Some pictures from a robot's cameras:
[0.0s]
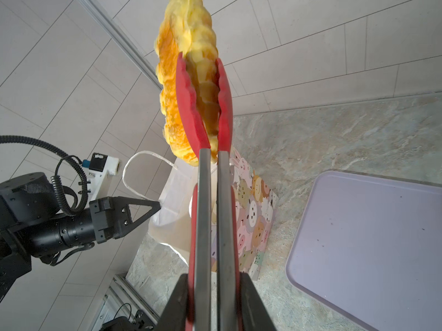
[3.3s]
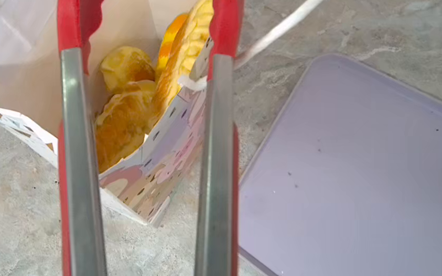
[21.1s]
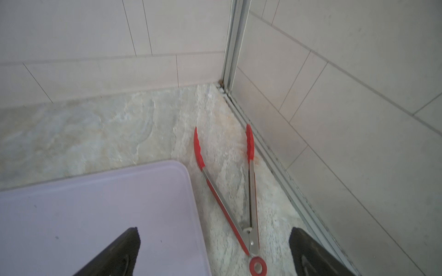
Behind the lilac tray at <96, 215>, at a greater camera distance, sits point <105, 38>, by 108 mm.
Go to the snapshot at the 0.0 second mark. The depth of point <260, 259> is 443 mm.
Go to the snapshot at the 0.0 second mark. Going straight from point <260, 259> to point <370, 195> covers 274 mm.
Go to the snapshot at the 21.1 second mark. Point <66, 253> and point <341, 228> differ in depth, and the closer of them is point <66, 253>.
